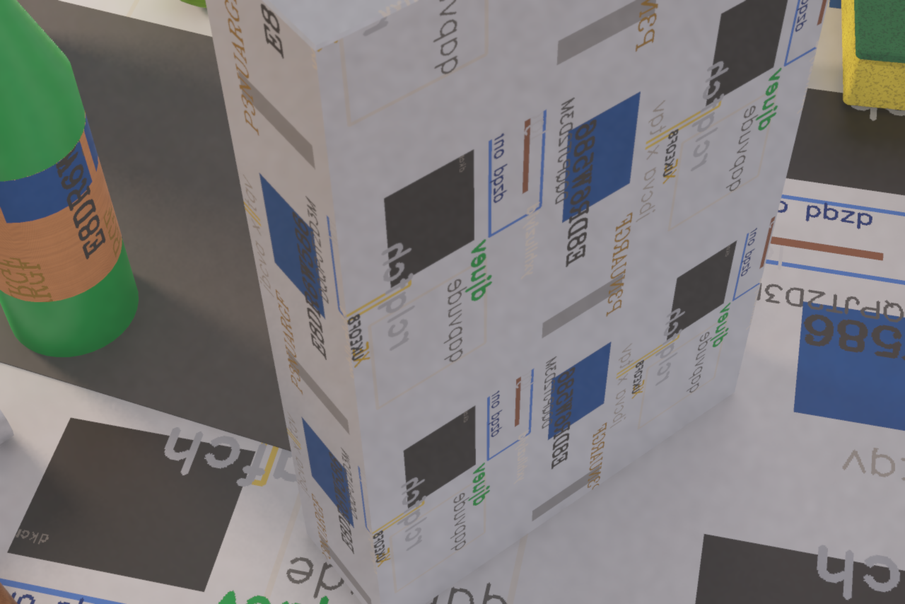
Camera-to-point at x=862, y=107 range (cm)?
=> I'd say 74.1 cm.
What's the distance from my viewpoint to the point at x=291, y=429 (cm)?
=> 52.2 cm.
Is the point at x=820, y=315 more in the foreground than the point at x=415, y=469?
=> No
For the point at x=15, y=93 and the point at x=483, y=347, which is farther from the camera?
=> The point at x=15, y=93 is the more distant one.
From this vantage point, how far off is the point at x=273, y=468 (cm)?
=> That's 60.8 cm.
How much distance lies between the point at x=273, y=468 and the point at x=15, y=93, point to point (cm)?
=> It comes to 18.8 cm.
